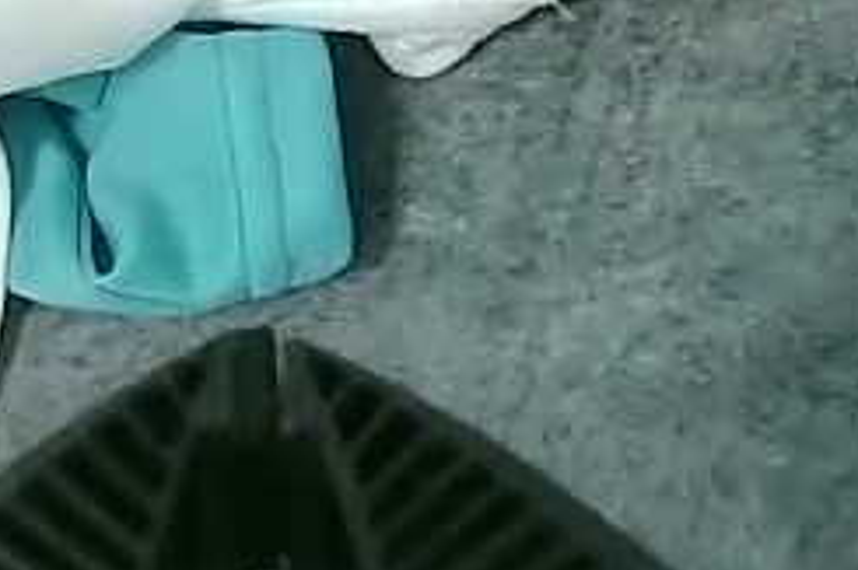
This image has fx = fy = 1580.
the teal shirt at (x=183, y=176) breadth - 5.8 cm
